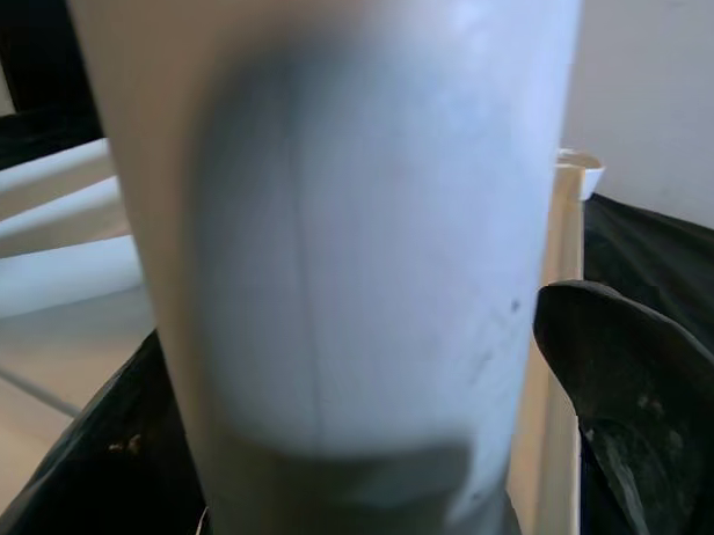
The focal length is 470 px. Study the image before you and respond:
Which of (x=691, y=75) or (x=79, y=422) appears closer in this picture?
(x=79, y=422)

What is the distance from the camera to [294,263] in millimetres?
49

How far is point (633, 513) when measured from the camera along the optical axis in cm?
6.5

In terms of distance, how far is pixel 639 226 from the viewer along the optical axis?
387 millimetres

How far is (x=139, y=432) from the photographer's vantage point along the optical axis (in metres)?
0.061

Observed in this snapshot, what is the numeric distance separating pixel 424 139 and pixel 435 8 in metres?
0.011

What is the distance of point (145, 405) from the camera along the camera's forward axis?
0.063m

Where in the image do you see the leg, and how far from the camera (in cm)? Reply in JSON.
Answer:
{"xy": [340, 243], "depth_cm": 4.8}

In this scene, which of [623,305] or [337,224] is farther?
[623,305]

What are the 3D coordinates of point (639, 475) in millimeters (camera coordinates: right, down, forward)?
(40, 29, 65)

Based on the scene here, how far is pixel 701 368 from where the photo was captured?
0.059 m

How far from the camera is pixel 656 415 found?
0.206 feet

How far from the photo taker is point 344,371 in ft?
0.178

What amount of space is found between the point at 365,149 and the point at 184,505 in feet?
0.190

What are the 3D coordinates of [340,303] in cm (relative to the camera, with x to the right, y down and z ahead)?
(-0.2, 0.4, 5.1)

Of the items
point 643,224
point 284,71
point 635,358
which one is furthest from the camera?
point 643,224
